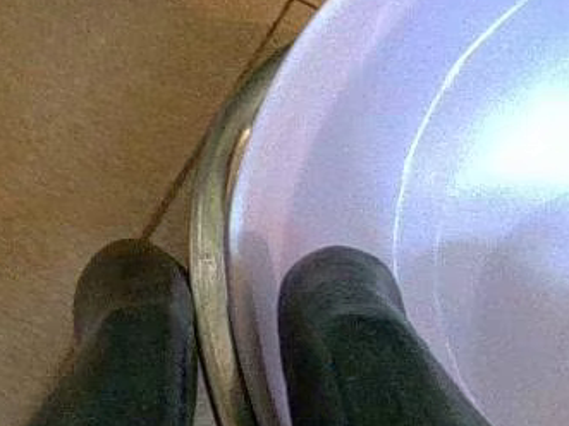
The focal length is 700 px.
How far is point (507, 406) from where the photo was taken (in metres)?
0.12

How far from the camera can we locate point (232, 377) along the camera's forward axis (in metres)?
0.09

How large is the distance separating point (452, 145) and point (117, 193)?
2.76 inches

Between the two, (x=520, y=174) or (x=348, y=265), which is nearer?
(x=348, y=265)

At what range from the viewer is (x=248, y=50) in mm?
205

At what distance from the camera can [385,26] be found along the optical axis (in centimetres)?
12.2

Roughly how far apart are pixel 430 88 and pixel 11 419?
95 mm

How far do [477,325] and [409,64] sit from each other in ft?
0.16

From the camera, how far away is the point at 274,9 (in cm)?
22.5

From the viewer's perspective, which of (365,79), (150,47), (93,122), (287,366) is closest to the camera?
(287,366)

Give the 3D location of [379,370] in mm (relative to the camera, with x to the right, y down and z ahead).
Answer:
(9, 16, 70)

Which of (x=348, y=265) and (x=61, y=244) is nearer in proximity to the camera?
(x=348, y=265)

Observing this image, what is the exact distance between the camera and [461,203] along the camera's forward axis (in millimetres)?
134

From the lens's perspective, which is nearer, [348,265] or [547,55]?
[348,265]

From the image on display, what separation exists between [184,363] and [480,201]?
8.1cm

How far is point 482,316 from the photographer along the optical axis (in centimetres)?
12.7

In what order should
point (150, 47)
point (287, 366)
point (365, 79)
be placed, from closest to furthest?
point (287, 366) → point (365, 79) → point (150, 47)

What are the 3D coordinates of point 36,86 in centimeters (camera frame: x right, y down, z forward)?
(-6.1, -3.1, 16.5)

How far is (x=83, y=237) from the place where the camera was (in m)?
0.14

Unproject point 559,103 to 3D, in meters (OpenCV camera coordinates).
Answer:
(0.051, -0.020, 0.140)

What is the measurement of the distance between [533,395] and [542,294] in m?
0.02

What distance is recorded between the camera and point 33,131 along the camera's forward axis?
155 millimetres

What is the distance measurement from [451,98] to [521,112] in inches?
0.57
